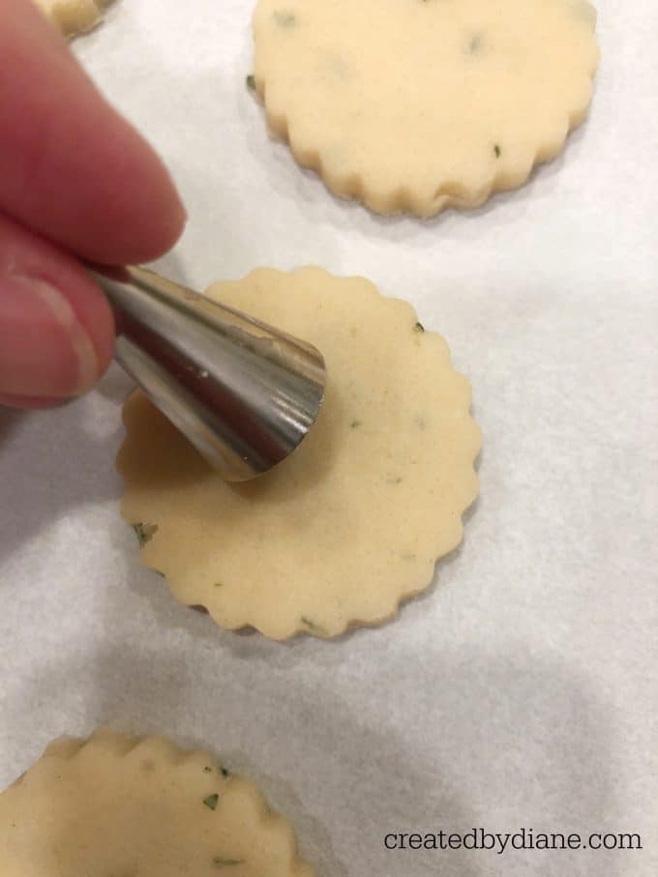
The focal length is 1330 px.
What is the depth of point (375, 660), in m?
0.173
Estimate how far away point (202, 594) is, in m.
0.169
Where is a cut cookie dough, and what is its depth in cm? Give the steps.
Position in the image: (326, 485)
Endpoints: (204, 604), (433, 335)
Apparent size = √((433 − 204)² + (604 − 335)²) = 353 px
True size ≈ 4.6 cm
Depth = focal length × true size ÷ apparent size = 1330 × 4.6 ÷ 353 = 17.3 cm
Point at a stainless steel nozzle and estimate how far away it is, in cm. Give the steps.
Position in the image: (216, 370)
Endpoints: (92, 272), (301, 440)
Apparent size = √((301 − 92)² + (440 − 272)²) = 268 px
True size ≈ 3.2 cm
Depth = focal length × true size ÷ apparent size = 1330 × 3.2 ÷ 268 = 15.9 cm
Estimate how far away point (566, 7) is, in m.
0.194
